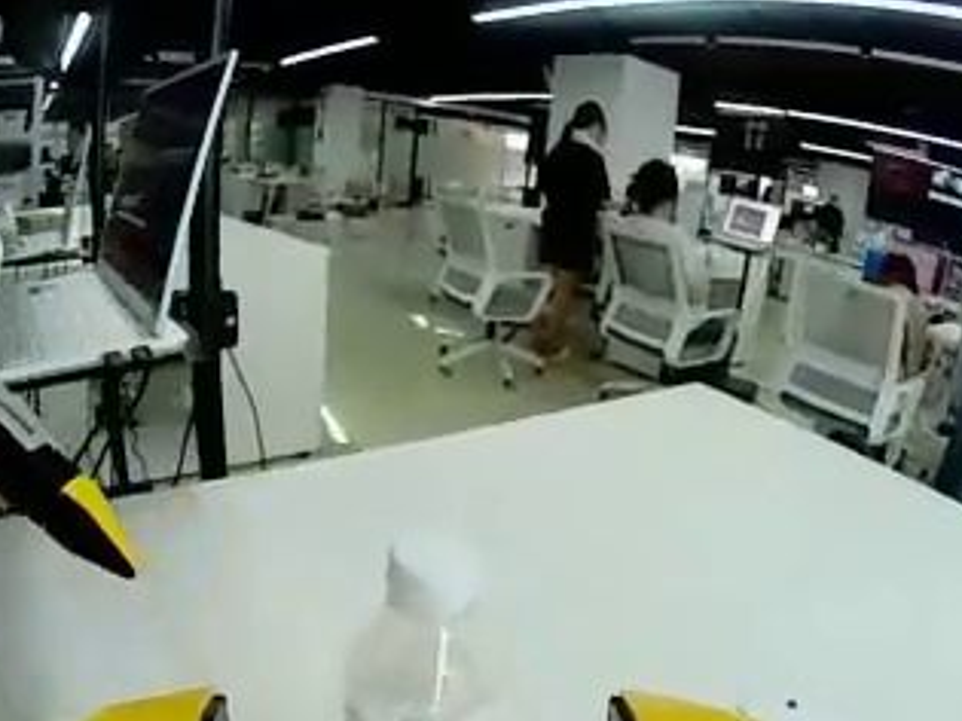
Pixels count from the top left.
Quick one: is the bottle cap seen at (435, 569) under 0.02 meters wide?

No

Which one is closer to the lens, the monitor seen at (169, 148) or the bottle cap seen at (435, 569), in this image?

bottle cap

